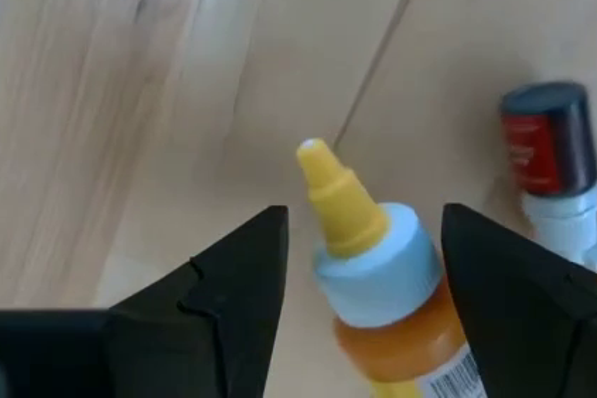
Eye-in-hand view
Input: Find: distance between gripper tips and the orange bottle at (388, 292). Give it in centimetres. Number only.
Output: 1.6
